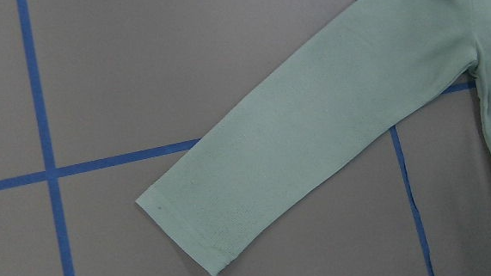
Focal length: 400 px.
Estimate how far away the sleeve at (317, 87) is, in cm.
50.3
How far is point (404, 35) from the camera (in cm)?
54.0
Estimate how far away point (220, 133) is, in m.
0.456
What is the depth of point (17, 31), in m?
0.423
